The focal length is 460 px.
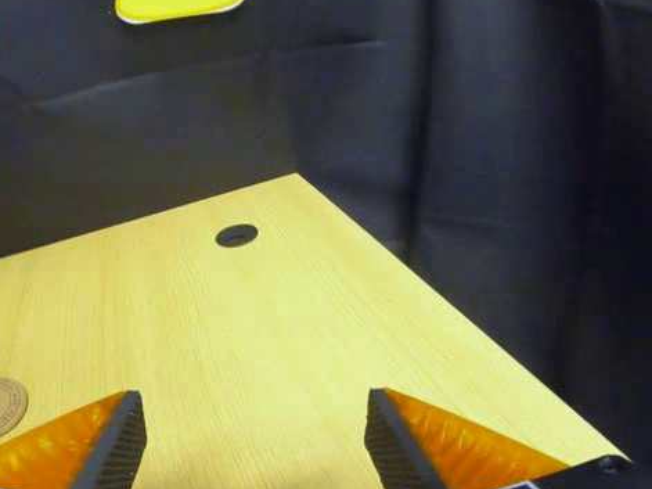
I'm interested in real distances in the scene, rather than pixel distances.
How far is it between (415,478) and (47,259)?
1.943 ft

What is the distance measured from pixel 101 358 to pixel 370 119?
515 mm

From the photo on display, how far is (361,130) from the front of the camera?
658mm

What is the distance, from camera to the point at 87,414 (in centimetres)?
11.9

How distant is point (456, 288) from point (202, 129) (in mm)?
488

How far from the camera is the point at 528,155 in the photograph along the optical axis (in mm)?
557

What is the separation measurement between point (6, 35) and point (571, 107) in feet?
2.310

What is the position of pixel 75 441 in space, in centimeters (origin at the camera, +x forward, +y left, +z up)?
(10.2, 6.7, -6.6)

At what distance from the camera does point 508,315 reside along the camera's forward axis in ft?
2.264

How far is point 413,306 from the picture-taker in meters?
0.409

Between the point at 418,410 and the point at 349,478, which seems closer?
the point at 418,410

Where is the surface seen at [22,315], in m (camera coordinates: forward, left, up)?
(0.424, 0.341, -0.102)

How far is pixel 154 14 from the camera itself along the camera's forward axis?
1.464 feet

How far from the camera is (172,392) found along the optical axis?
335mm

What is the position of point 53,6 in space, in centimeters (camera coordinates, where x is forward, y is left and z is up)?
(37.9, 30.5, 31.5)

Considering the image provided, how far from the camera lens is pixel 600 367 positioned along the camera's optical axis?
0.576 metres

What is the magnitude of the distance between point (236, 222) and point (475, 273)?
384 mm

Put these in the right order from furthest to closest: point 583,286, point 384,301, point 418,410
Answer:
point 583,286 → point 384,301 → point 418,410

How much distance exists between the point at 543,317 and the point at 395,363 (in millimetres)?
427

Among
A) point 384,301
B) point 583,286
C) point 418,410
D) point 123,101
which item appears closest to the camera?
point 418,410

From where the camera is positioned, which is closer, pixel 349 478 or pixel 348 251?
pixel 349 478

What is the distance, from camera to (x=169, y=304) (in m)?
0.442

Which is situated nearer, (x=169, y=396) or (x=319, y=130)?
(x=169, y=396)
